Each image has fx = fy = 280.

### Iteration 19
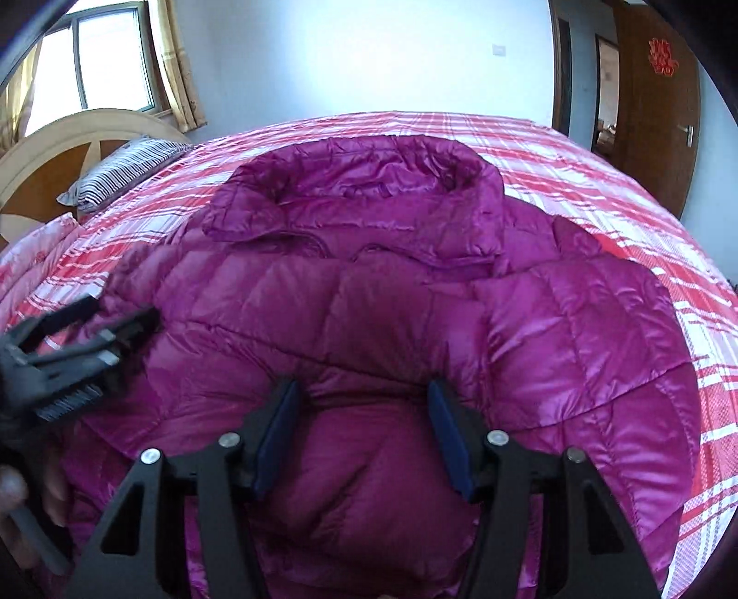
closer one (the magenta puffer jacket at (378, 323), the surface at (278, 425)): the surface at (278, 425)
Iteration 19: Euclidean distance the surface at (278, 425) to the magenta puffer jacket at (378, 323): 5.9 cm

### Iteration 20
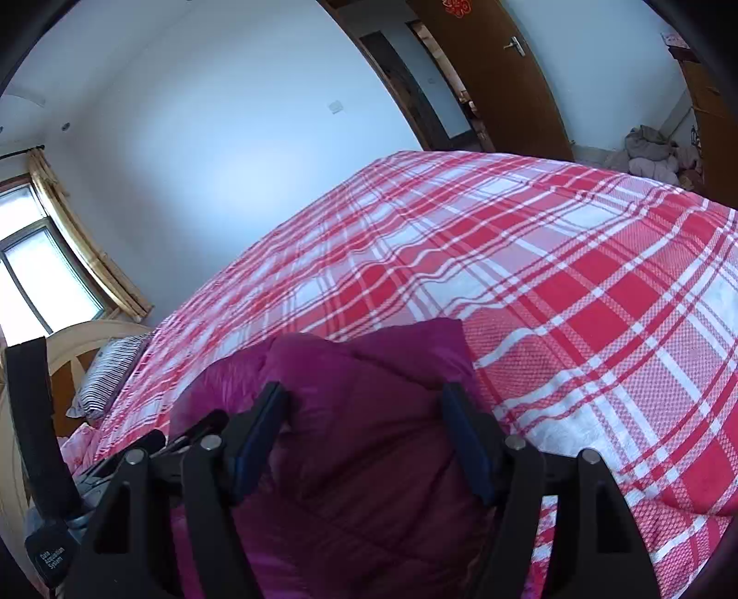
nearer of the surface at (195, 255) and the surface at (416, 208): the surface at (416, 208)
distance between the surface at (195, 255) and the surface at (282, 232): 157.0 cm
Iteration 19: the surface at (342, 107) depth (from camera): 164.3 cm

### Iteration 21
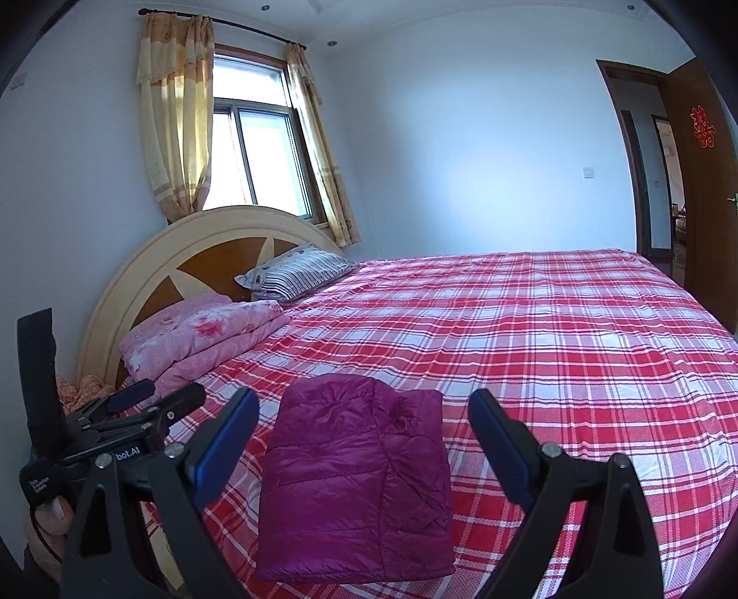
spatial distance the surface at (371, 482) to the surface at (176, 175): 155.2 cm
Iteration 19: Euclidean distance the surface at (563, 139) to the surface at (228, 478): 97.7 cm
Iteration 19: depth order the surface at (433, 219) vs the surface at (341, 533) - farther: the surface at (433, 219)
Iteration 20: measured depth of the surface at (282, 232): 101.4 cm
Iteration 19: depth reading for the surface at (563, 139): 55.3 cm
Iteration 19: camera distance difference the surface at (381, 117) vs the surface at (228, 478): 71.0 cm
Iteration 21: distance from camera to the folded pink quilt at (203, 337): 76.8 cm
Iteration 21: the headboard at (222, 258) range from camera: 131.6 cm
